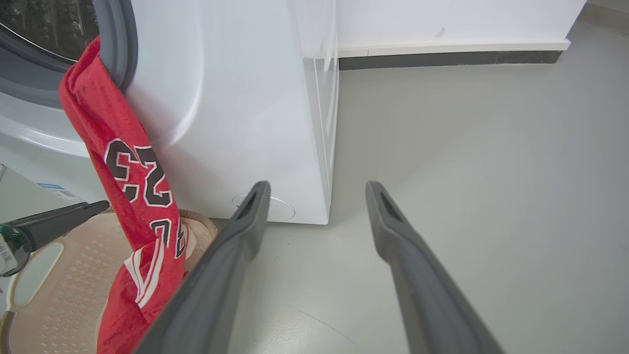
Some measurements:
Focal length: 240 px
Prompt: Estimate depth: the spot at pixel (258,114). Answer in cm. Tell me briefly.
Response: Depth: 25.2 cm.

Prompt: Which is the more faraway one, the spot at pixel (567,54) or the spot at pixel (161,177)? Tell me briefly.
Response: That would be the spot at pixel (567,54).

Prompt: How far does the camera sit from the spot at pixel (384,49)? Answer in cm. Tell me briefly.
Response: 75.1 cm from the camera.

Prompt: Estimate the camera's range to the spot at pixel (304,282). Answer in cm. Tell me briefly.
Response: 43.8 cm.

Prompt: How far does the camera sit from the spot at pixel (439,299)? Answer in cm. Tell me briefly.
Response: The depth is 6.2 cm.

